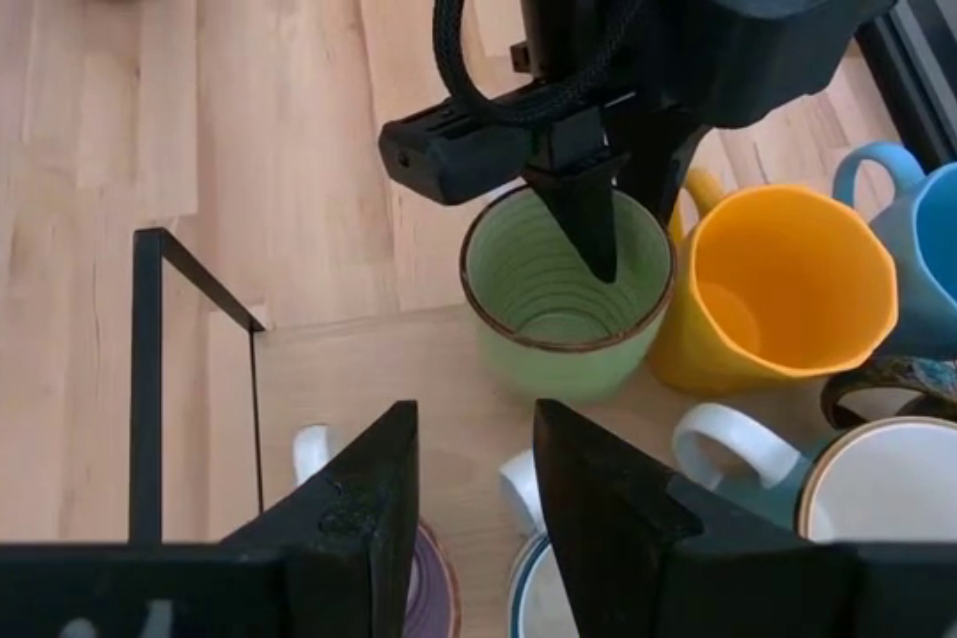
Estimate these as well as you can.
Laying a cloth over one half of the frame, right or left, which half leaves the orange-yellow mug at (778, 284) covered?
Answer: right
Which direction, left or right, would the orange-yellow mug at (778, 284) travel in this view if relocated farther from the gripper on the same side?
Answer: right
